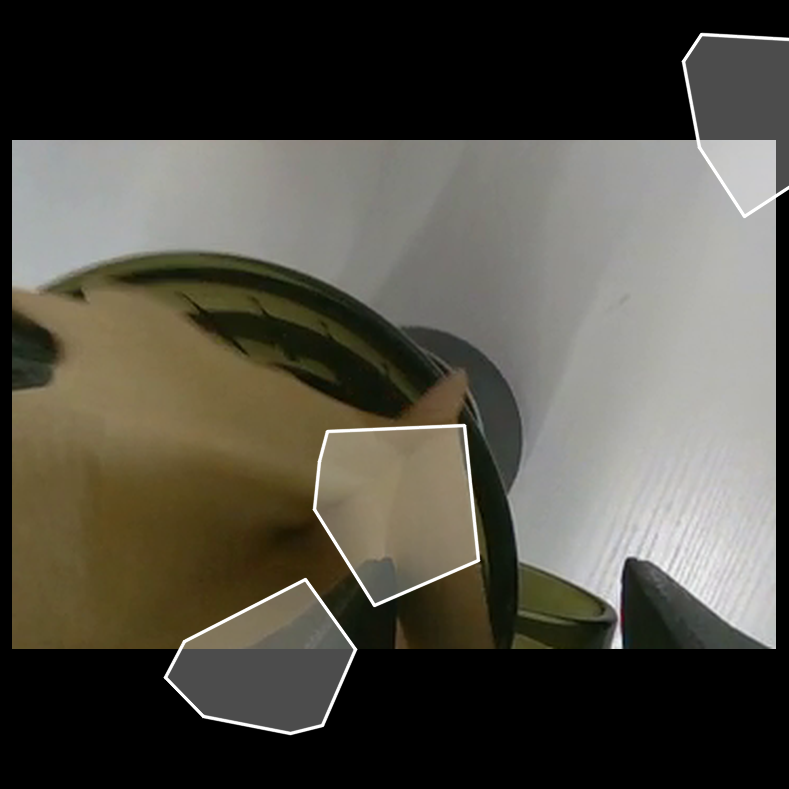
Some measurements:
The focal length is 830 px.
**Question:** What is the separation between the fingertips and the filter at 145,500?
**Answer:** approximately 0.065 metres

